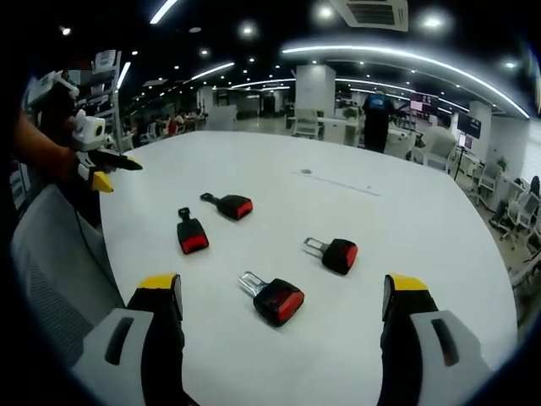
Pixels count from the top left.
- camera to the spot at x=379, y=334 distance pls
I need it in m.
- Around 0.148m.
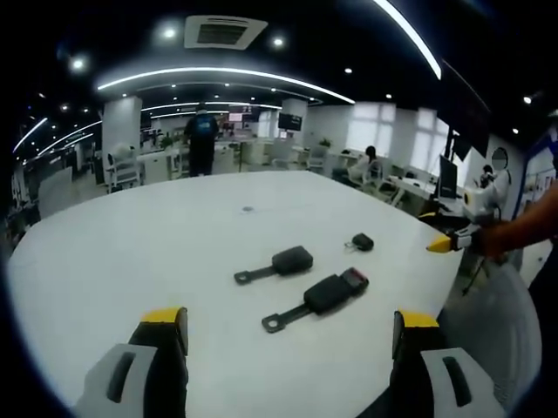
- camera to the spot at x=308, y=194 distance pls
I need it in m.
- Around 0.825m.
